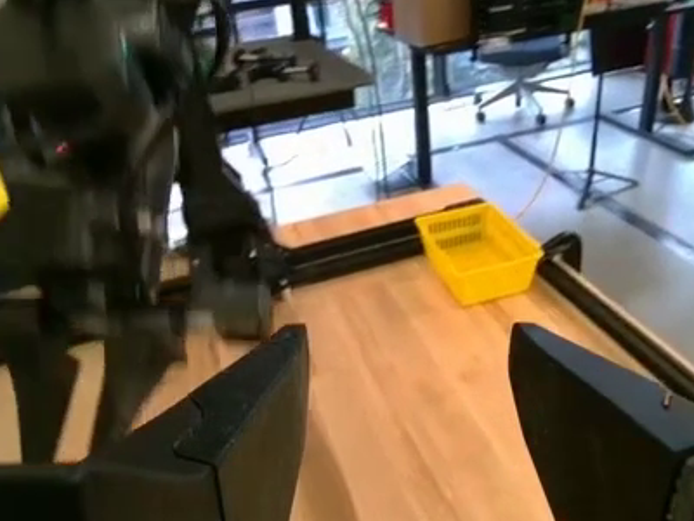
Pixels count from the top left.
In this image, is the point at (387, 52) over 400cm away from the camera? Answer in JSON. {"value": false}
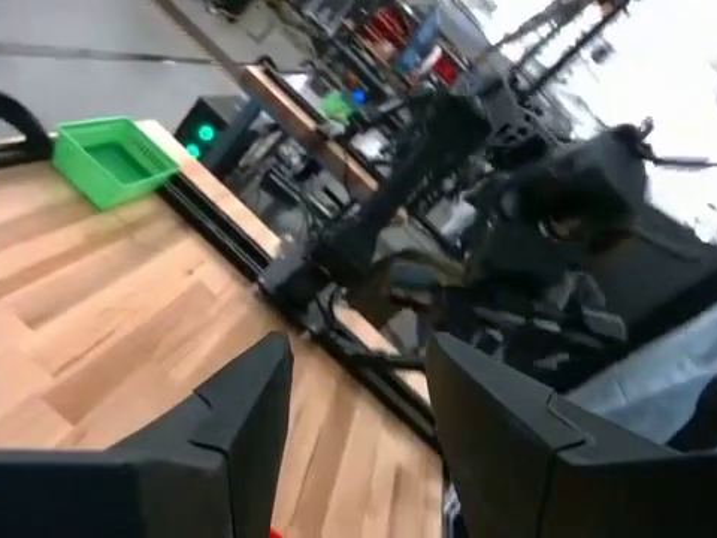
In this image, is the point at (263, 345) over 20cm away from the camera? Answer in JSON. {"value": false}
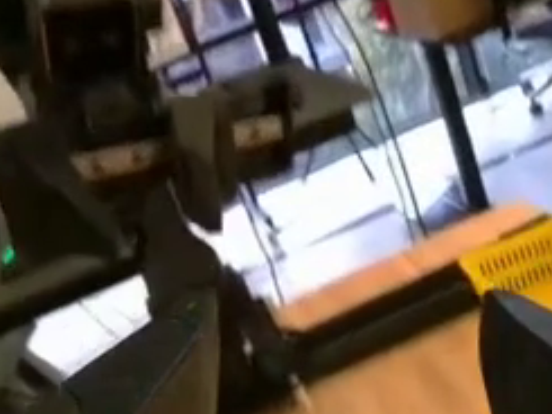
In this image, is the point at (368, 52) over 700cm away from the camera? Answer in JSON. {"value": false}
